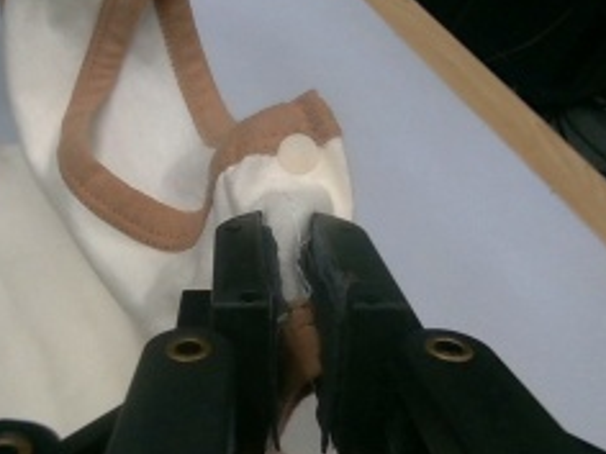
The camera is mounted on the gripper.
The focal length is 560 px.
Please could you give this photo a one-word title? Grasp
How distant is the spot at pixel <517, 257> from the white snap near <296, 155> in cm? 29.4 cm.
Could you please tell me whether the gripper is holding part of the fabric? Yes, it is.
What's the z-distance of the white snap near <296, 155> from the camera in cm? 11.8 cm.
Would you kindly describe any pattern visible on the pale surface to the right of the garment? None; it looks plain.
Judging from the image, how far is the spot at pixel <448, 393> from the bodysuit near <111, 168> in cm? 12.6 cm.
